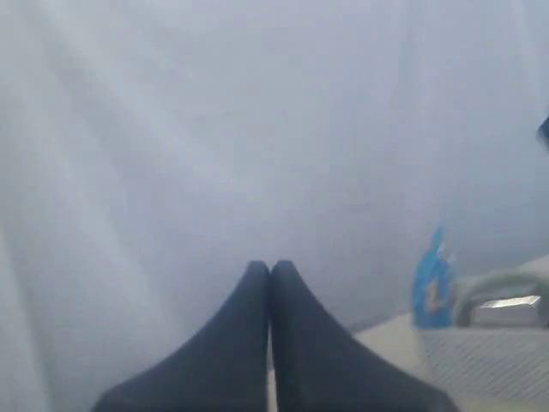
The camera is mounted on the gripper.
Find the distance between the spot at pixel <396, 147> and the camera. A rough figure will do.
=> 30 inches
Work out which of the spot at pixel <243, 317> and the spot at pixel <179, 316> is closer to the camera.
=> the spot at pixel <243, 317>
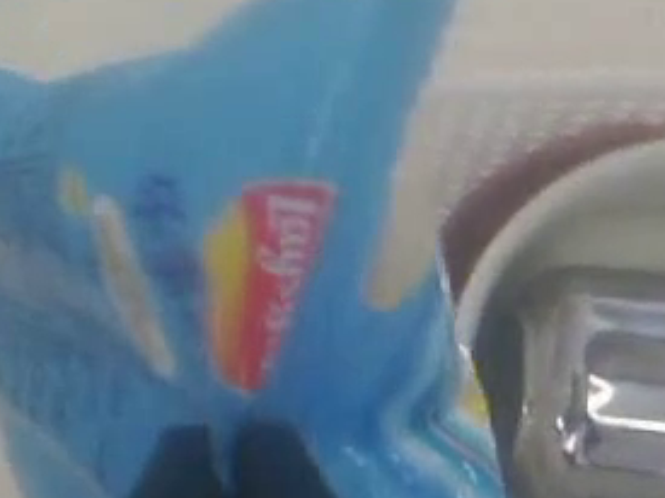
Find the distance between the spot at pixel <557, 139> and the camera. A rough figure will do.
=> 13 inches
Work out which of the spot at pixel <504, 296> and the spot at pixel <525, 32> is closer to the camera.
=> the spot at pixel <504, 296>
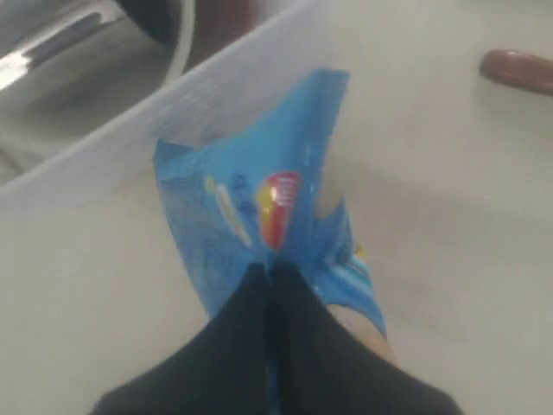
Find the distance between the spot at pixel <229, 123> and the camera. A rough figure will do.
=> 9 inches
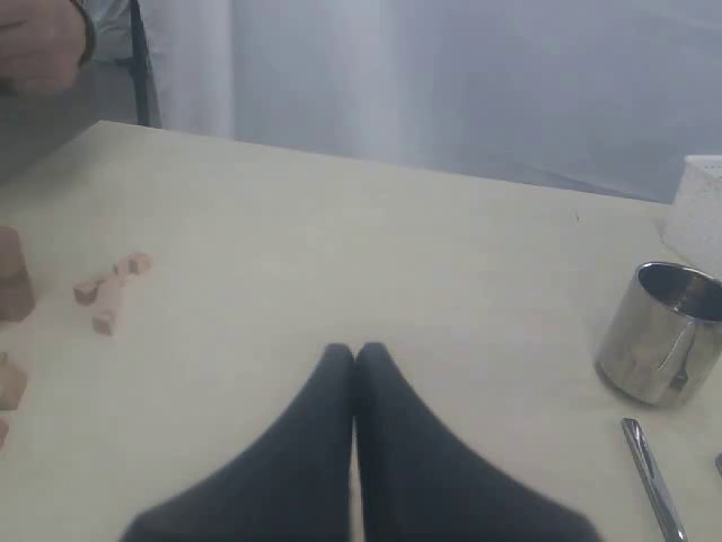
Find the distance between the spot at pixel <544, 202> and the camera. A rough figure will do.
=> 25 inches
